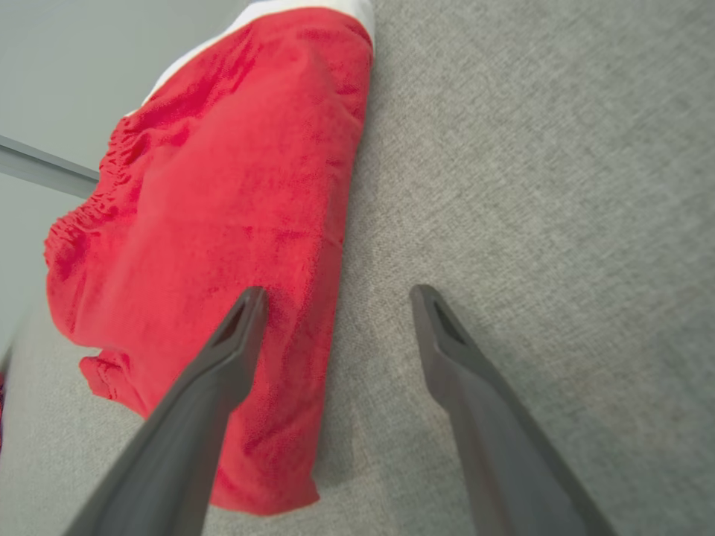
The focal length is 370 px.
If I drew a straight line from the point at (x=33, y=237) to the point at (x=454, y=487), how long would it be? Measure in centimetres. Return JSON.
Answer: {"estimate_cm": 86.5}
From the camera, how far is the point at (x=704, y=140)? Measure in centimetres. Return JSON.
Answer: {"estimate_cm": 8.5}
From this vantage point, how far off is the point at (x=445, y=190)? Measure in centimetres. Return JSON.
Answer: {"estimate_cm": 11.1}
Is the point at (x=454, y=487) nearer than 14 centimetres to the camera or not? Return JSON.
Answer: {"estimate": true}
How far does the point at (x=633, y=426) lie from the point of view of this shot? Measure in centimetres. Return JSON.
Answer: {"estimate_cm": 8.0}
